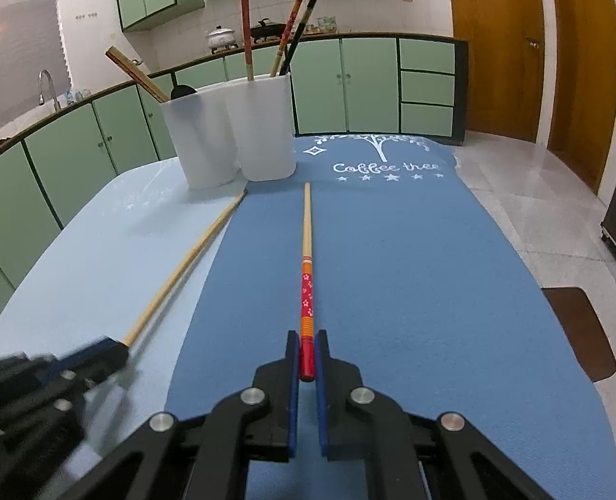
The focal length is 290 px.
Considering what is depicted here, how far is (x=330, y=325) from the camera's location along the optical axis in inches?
6.67

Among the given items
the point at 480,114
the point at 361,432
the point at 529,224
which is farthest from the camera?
the point at 480,114

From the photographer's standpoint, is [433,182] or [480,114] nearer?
[433,182]

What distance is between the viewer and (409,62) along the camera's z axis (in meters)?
1.516

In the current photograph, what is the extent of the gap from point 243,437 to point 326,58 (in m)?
2.052

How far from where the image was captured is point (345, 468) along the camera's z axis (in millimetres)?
103

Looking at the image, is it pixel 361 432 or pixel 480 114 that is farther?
pixel 480 114

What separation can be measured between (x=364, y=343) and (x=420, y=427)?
0.090 meters

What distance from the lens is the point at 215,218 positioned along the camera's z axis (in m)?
0.285

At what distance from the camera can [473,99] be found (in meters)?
1.950

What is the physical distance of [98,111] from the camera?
1230 mm

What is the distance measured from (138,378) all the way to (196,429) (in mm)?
116

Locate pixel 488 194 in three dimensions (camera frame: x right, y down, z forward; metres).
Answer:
(0.920, -0.297, 1.262)

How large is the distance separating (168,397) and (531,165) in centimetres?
228.0

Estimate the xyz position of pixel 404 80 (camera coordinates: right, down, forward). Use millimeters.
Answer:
(632, -1121, 1607)

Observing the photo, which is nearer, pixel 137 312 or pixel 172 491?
pixel 172 491

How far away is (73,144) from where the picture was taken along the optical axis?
111.7 cm

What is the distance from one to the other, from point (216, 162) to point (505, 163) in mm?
1957

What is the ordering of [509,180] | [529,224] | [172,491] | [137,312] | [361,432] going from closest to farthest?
[172,491] → [361,432] → [137,312] → [529,224] → [509,180]

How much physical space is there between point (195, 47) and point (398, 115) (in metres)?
1.965

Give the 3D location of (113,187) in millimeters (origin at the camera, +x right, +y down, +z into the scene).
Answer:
(-345, -117, 428)

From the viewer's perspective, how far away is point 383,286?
19.0 cm

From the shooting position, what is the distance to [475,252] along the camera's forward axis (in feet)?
0.676
